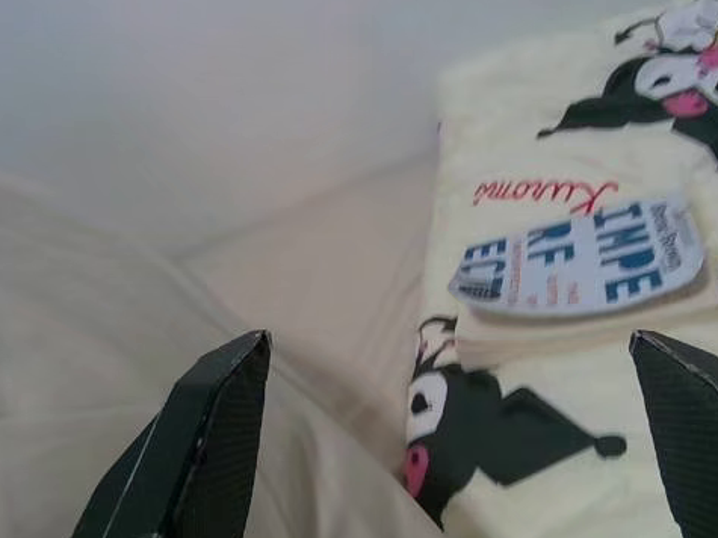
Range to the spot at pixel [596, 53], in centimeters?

Roughly 67.5 cm from the viewpoint.

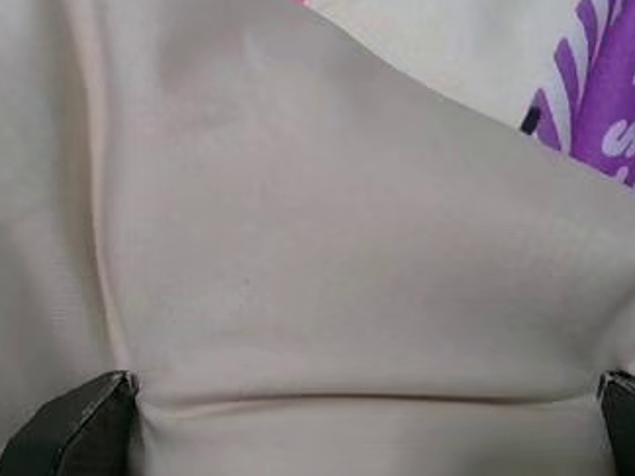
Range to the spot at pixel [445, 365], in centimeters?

Roughly 9.8 cm from the viewpoint.

